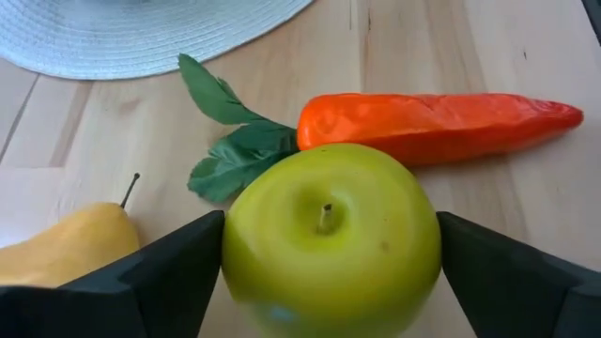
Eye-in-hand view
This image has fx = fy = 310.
With one ping from a sonar on the camera, would it pick up the echo off the red carrot at column 432, row 127 after the one off the green apple at column 328, row 234?
=> yes
Would cropping away the right half of the photo leave the red carrot at column 432, row 127 in it?
=> no
Held up as a printed transparency and seen from its reverse side, which side of the green apple at column 328, row 234 would the red carrot at column 432, row 127 be on, right or left?
=> left
Suppose both were swapped for identical balls at the same spots. Which ball would appear larger, the green apple at column 328, row 234 or the red carrot at column 432, row 127?
=> the green apple
